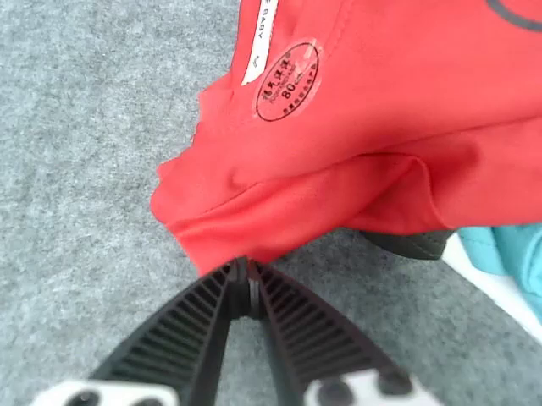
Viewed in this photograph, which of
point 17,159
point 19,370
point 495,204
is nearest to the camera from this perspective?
point 495,204

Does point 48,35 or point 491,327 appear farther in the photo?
point 48,35

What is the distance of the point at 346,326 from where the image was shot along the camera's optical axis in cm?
9.3

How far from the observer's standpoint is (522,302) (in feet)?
0.48

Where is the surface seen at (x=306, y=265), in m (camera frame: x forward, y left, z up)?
(0.159, -0.015, -0.026)

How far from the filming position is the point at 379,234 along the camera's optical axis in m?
0.15

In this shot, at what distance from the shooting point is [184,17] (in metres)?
0.19

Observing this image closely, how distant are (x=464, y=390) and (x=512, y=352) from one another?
0.085 feet

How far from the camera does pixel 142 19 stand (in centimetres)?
18.8

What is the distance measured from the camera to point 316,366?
82mm

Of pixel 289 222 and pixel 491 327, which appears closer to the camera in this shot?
pixel 289 222

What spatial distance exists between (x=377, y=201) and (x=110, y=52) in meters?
0.14

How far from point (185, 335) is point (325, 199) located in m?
0.06

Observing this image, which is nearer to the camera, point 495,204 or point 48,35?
point 495,204

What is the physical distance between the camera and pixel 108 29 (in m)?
0.18

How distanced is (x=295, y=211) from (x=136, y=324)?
0.08m

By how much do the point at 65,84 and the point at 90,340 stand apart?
4.47 inches

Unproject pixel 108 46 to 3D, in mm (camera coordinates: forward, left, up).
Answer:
(182, 76, 75)

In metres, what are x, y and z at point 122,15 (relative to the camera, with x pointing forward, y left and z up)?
(0.188, 0.072, 0.092)

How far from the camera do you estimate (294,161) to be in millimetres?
128

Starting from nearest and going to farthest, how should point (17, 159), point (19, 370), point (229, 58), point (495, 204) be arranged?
point (495, 204), point (19, 370), point (17, 159), point (229, 58)

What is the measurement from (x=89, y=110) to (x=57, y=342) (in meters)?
0.10

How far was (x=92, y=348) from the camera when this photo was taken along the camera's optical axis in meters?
0.14
